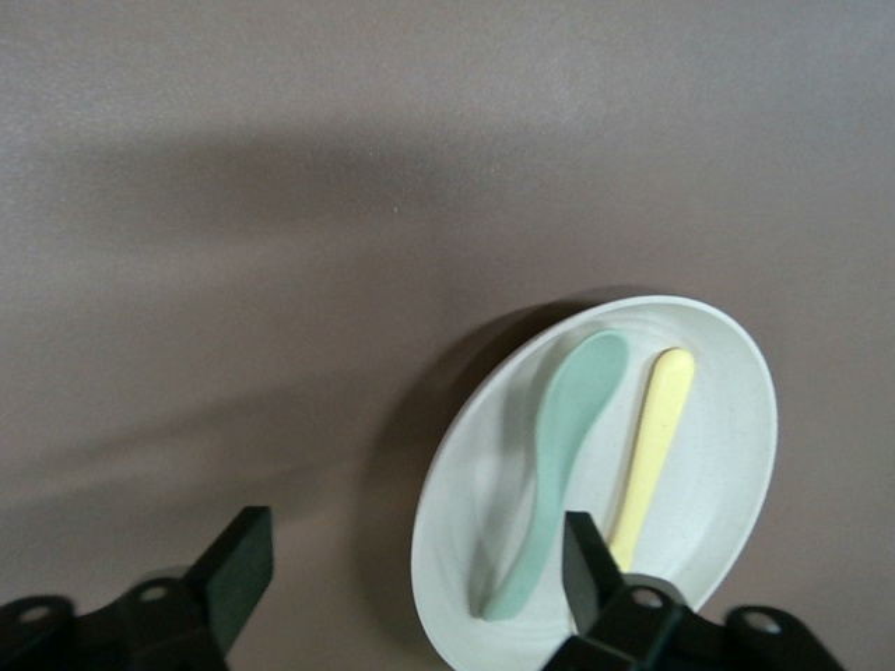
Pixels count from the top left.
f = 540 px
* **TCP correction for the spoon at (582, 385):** 66 millimeters right, 37 millimeters up
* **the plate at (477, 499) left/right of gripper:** right
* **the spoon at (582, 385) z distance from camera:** 232 millimeters
